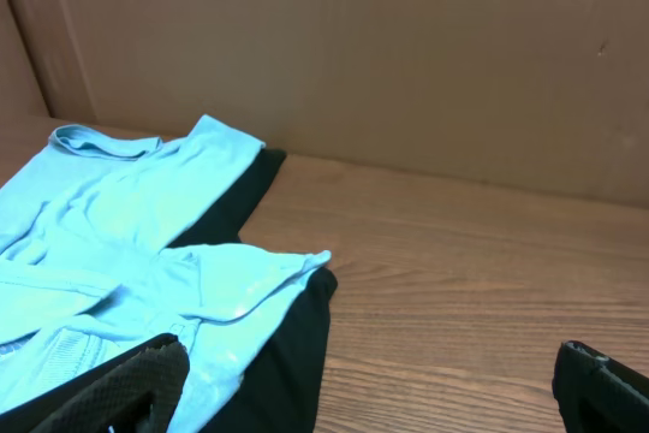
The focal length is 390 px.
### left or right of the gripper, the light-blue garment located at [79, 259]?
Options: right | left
left

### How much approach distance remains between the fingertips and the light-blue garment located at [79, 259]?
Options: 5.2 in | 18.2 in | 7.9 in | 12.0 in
7.9 in

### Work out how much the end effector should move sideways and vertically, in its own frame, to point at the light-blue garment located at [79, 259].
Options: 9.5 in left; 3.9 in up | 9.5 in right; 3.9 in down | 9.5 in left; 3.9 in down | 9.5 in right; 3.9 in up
9.5 in left; 3.9 in down

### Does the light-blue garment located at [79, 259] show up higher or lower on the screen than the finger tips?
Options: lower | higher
higher

